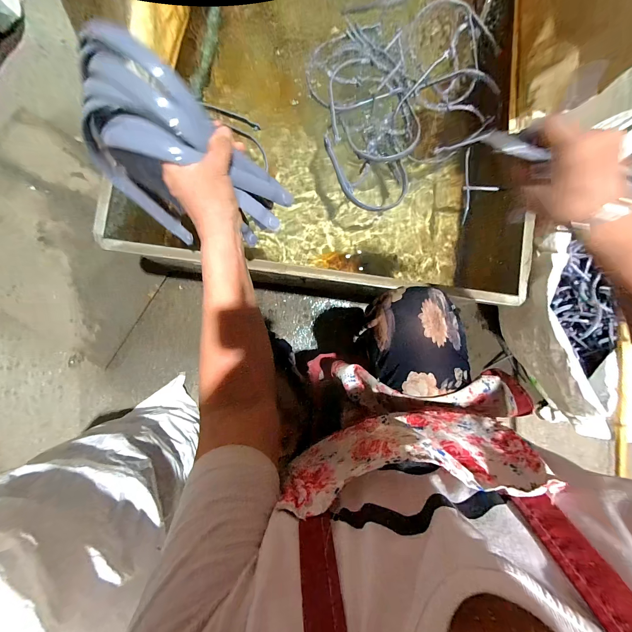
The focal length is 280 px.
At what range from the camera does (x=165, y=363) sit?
2.640ft

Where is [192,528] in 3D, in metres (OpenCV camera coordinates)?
(-0.082, 0.140, 0.184)

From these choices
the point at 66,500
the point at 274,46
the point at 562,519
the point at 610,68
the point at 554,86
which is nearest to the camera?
the point at 562,519

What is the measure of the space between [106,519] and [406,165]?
950 millimetres

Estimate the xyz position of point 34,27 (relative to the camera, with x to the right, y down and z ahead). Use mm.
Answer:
(-805, -826, 800)

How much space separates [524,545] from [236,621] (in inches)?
6.35

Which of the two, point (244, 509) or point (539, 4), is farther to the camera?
point (539, 4)

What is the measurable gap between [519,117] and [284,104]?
51.3 cm

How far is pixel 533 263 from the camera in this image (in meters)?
0.549

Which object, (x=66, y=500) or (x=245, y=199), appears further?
(x=66, y=500)

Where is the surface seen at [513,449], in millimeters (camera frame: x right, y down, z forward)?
(164, 111, 232)

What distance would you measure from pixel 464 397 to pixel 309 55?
0.773m

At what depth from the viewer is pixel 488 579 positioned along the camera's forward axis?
0.131 meters

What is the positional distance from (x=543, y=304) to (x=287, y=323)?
575mm

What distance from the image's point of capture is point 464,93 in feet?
2.136

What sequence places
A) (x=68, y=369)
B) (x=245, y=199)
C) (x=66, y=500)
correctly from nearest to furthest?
(x=245, y=199) < (x=66, y=500) < (x=68, y=369)

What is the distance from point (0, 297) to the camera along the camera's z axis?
29.29 inches

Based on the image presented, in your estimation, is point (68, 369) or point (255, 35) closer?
point (255, 35)

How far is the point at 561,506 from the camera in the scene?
17.4 cm

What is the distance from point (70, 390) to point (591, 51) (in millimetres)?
1392

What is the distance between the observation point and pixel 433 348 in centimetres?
33.8

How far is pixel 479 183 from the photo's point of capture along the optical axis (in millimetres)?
618

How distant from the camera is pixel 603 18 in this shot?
1.565 feet
